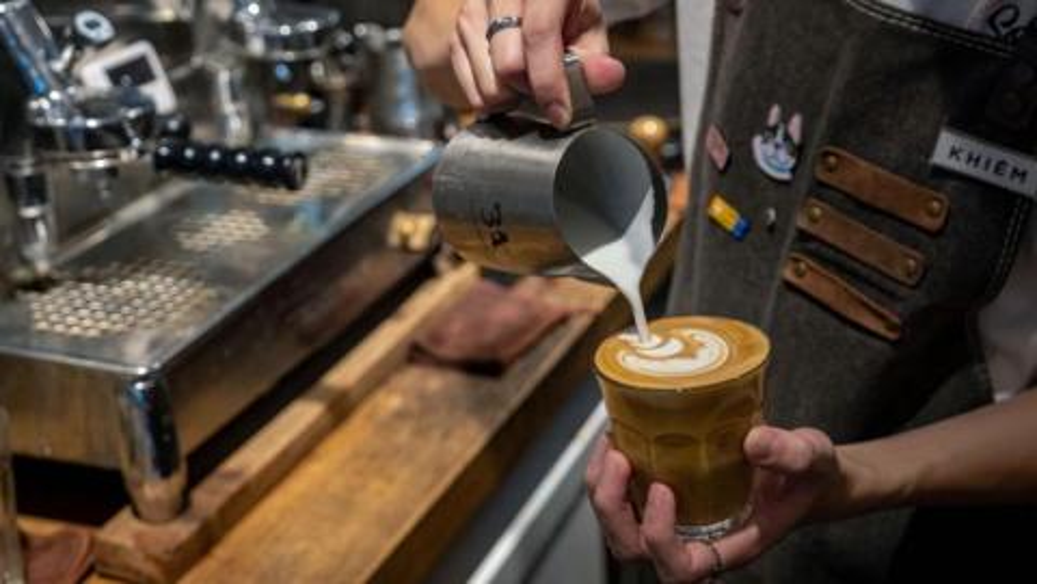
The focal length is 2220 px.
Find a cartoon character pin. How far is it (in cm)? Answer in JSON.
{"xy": [778, 146], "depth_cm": 126.0}
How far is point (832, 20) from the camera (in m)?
1.210
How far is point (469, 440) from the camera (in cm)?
133.0
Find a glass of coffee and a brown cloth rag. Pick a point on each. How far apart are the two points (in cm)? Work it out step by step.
Glass of coffee: pixel (688, 414), depth ≈ 102.4 cm
Brown cloth rag: pixel (489, 325), depth ≈ 145.6 cm
Difference across the image ≈ 10.3 cm
Depth difference = 145.6 − 102.4 = 43.2 cm
Straight-line distance = √(difference across the image² + depth difference²) = √(10.3² + 43.2²) = 44.4 cm
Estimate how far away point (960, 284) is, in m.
1.189
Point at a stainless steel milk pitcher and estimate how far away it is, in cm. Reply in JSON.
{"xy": [543, 189], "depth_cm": 108.3}
